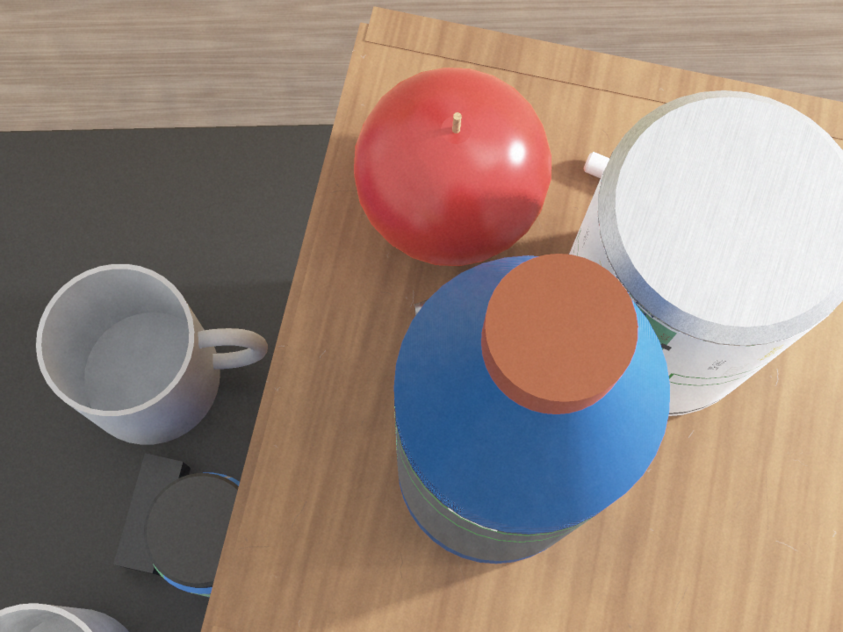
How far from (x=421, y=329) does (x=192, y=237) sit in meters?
0.539

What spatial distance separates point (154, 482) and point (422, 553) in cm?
36.2

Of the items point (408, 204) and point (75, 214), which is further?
point (75, 214)

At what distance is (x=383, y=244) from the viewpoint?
17.11 inches

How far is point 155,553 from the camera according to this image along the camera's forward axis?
0.634 meters

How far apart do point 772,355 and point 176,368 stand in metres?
0.502

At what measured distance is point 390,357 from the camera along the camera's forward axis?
0.423 metres

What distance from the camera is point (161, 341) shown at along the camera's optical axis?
77.6 centimetres

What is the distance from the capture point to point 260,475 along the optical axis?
41.2cm

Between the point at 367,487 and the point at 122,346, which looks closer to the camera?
the point at 367,487

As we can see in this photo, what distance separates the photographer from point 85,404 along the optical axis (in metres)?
0.747

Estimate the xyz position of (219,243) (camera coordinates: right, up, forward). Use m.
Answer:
(-0.135, 0.048, 0.798)

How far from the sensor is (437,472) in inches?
10.97

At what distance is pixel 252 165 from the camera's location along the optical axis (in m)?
0.813

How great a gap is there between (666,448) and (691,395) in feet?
0.137

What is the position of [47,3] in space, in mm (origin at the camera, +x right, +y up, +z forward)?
(-269, 226, 860)

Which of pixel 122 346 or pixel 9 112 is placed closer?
pixel 122 346
